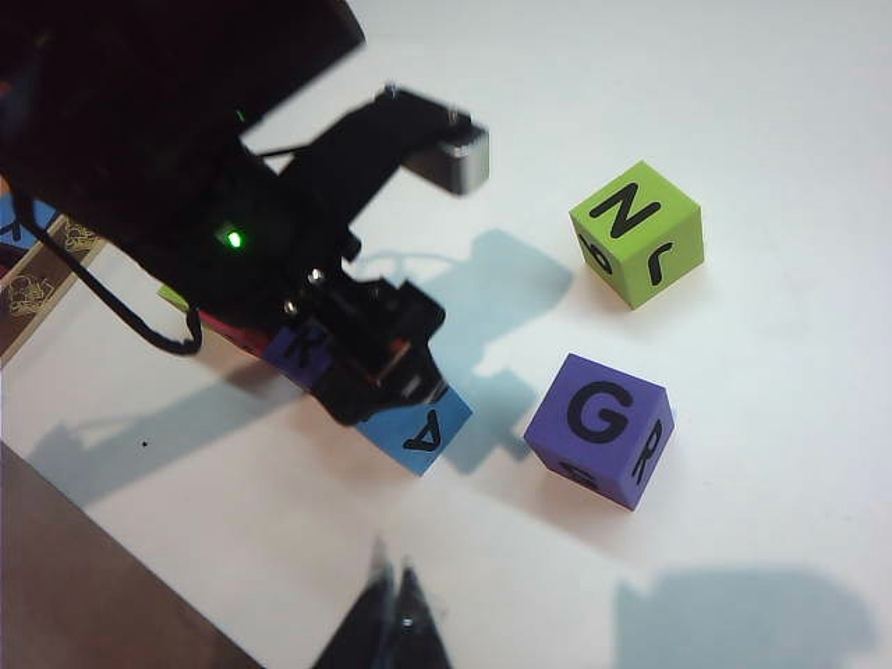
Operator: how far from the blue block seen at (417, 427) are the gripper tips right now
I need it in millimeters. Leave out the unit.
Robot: 262
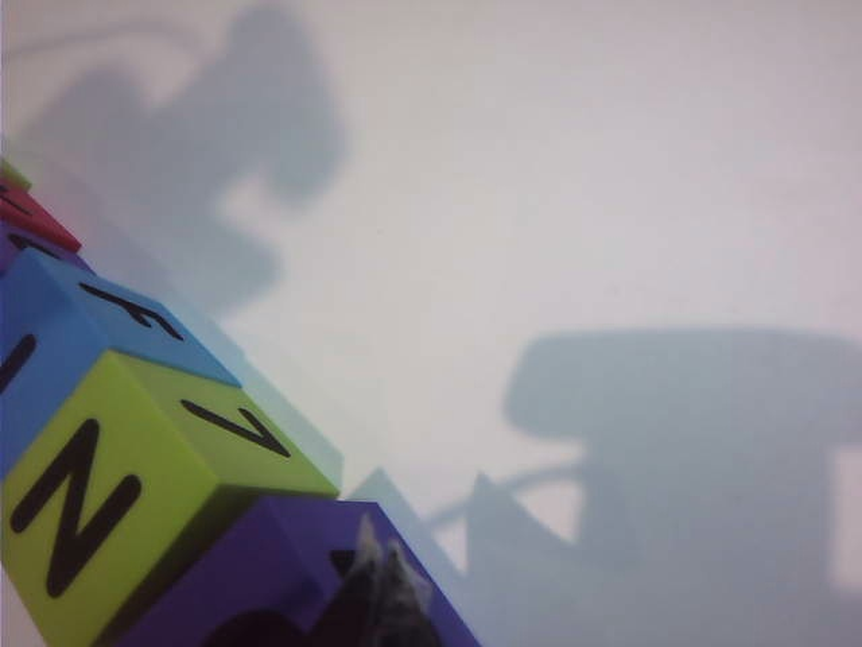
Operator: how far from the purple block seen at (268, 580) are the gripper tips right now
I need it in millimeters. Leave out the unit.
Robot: 32
